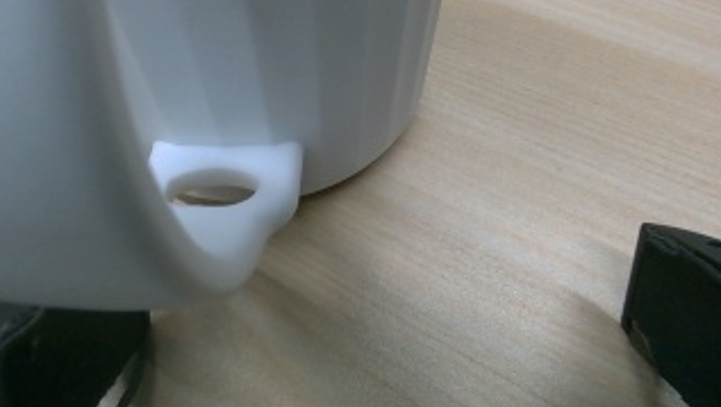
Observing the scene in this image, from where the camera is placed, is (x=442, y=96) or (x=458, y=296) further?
(x=442, y=96)

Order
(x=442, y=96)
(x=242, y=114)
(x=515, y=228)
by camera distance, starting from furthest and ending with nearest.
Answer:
(x=442, y=96) > (x=515, y=228) > (x=242, y=114)

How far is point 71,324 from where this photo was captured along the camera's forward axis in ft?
0.199

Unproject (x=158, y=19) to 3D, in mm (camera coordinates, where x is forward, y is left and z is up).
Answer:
(64, 27, 24)

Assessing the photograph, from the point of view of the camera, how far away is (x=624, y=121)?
0.127 m

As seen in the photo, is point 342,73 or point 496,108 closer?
point 342,73

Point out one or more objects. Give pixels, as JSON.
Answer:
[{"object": "handle", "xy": [221, 201]}]

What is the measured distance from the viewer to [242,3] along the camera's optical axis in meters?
0.064

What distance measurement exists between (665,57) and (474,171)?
7.2 cm

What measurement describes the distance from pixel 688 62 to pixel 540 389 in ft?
0.348

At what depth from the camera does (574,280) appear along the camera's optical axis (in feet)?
0.336

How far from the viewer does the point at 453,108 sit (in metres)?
0.127

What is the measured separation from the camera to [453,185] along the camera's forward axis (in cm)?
11.4

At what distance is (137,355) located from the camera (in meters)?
0.089

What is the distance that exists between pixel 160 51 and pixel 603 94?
0.369 feet

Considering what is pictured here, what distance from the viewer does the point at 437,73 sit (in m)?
0.134

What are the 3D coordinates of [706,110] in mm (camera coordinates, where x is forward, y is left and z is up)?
(131, -89, 24)

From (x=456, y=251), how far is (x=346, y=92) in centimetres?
4.2
